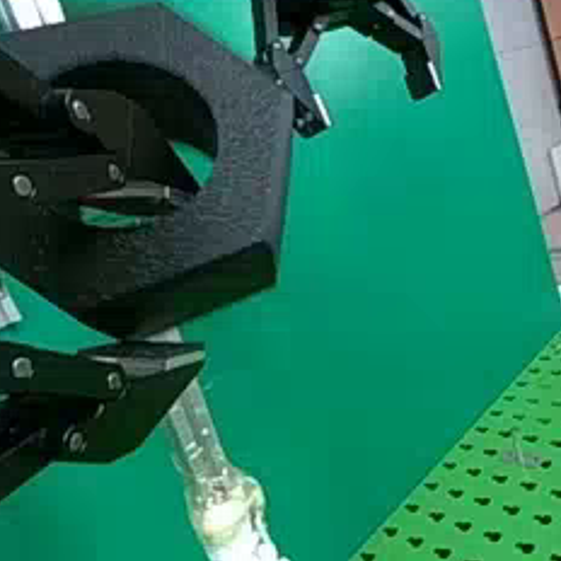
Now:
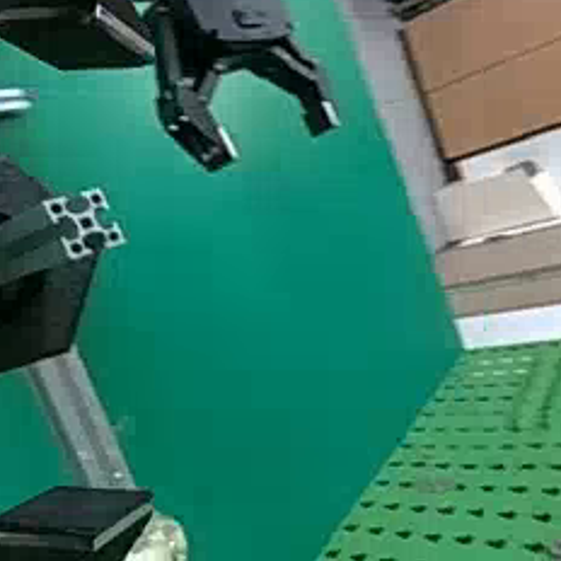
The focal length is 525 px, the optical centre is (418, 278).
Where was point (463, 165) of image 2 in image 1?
out of view
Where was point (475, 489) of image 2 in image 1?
[560, 469]
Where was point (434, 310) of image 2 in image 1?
[538, 274]
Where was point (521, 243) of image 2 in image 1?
out of view
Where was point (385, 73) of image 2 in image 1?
[510, 18]
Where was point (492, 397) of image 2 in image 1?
out of view
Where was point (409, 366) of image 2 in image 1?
[506, 332]
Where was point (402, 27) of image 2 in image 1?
out of view
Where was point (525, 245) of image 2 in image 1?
out of view
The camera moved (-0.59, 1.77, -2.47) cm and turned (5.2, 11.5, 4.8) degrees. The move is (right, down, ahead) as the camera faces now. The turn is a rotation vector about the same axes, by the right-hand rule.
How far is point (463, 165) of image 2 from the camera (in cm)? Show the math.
In image 1: out of view, so can't triangulate
Depth ≈ 319.4 cm
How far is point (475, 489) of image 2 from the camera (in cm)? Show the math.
In image 1: (560, 469)
Lens distortion: small
Corrected for the turn = (560, 469) rotated by (-5.2, -11.5, -4.8) degrees = (472, 508)
Parallax in y = 508 − 489 = 19 px
Pixels from centre = 508 − 278 = 230 px
Depth = (focal length × move down − pixels from centre × move ahead) ÷ parallax = (525 × 1.77 − 230 × (-2.47)) ÷ 19 = (929.25 − (-568.1)) ÷ 19 = 1497.35 ÷ 19 = 78.8 cm
